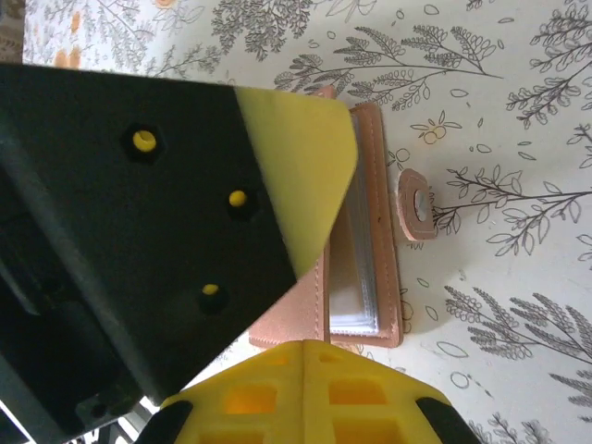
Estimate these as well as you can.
* **the point at (553,215) depth estimate (centimetres):** 11.7
* **camera-to-point at (387,335) distance (centimetres):** 14.7
* **the point at (344,18) range from camera (centimetres):** 16.7
* **estimated depth of the point at (207,307) (centimetres):** 6.2
* **the point at (414,21) camera range (centimetres):** 14.7
* **the point at (265,229) distance from the point at (553,215) (centimetres):** 10.5
* **the point at (465,413) → the point at (387,335) length (centimetres):** 3.9
